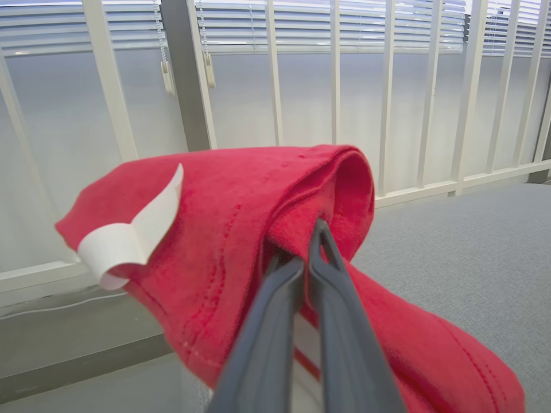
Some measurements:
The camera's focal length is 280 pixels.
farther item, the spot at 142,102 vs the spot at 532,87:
The spot at 532,87
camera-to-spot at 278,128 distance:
83 cm
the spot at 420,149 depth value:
105 cm
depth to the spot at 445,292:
35 cm
